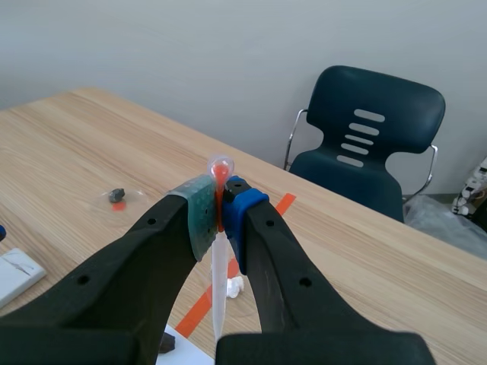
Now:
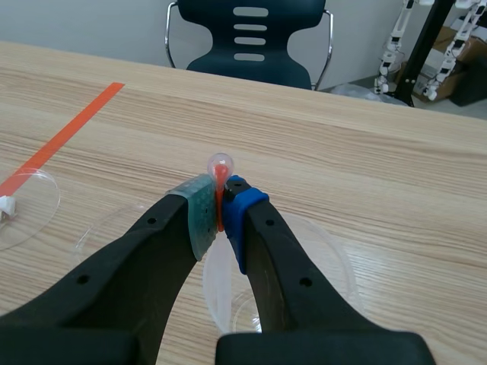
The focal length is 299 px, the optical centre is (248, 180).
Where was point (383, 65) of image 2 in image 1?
[466, 188]
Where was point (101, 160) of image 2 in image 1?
hidden
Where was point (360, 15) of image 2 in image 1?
[452, 142]
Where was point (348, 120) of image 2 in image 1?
[469, 275]
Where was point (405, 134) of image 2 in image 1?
out of view
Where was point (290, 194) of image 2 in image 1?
[428, 330]
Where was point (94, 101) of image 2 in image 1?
[276, 206]
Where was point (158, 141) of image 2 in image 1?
[326, 255]
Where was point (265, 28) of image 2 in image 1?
[372, 143]
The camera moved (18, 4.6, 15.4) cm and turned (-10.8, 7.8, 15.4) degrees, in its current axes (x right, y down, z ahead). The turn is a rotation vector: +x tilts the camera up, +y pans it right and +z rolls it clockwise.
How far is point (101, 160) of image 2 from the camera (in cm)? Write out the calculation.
In image 1: hidden, so can't triangulate
Depth by eye: about 32.5 cm
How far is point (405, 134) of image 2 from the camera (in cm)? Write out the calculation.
In image 1: out of view, so can't triangulate
Depth by eye: about 36.9 cm
